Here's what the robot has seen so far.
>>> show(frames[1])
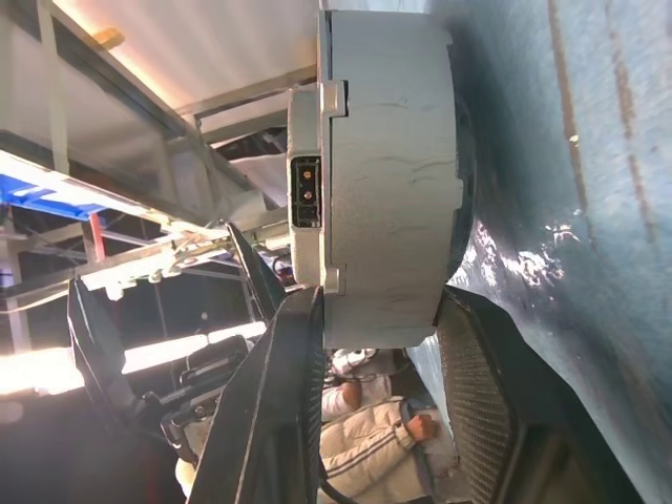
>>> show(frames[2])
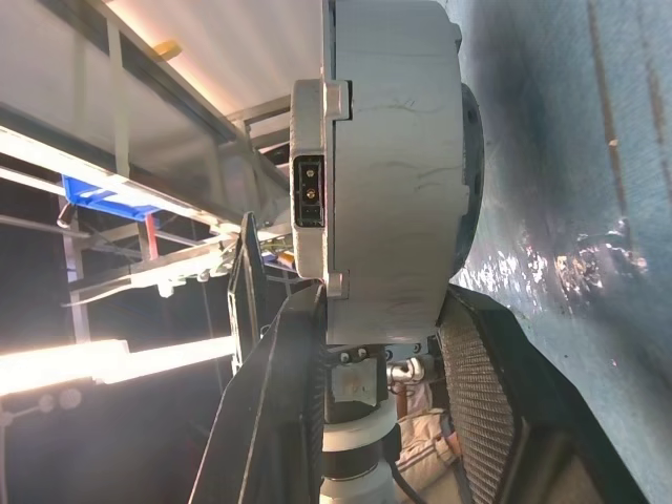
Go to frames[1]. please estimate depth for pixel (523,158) 3.4 inches
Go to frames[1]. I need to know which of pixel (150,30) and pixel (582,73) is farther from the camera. pixel (150,30)
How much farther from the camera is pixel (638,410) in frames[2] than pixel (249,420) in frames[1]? 1.1 inches
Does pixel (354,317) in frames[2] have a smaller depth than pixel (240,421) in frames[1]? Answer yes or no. no
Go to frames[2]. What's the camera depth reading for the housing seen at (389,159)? 2.9 inches
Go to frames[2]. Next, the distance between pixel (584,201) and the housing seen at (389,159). 1.9 inches
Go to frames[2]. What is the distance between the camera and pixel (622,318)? 3.4 inches
